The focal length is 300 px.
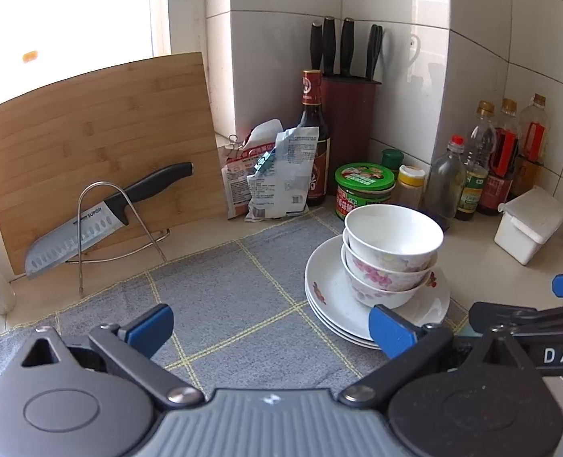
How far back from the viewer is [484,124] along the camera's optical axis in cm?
43.7

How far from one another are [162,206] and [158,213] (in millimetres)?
13

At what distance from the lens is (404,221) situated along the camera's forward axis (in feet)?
1.12

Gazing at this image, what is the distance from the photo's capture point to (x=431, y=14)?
357 mm

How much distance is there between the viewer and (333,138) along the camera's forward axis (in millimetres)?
524

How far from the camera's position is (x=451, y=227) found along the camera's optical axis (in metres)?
0.51

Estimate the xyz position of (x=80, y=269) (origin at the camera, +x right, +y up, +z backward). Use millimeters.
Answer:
(-290, -58, -362)

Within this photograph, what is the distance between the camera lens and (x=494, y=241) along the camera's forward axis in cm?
47.5

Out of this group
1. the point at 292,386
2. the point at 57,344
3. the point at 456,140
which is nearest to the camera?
the point at 57,344

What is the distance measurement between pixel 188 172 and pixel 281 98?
0.26 m

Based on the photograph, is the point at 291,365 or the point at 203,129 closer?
the point at 291,365

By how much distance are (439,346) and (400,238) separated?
276 mm

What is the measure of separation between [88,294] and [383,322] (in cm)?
40.4

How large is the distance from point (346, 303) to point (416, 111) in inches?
14.48

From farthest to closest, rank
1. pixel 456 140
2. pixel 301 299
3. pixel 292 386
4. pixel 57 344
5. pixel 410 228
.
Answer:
pixel 456 140, pixel 301 299, pixel 410 228, pixel 292 386, pixel 57 344

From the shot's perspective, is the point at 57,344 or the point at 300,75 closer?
the point at 57,344

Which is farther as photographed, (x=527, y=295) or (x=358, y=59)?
(x=358, y=59)

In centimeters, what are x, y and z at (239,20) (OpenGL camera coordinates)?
(-6.9, 35.5, -41.8)

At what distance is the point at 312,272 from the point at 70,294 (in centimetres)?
35.3

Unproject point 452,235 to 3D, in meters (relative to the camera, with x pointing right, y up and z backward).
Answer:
(0.315, -0.011, -0.490)

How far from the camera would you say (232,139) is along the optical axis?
0.54 metres

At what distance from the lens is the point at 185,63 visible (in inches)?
14.82

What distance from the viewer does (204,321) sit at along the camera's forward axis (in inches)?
13.42
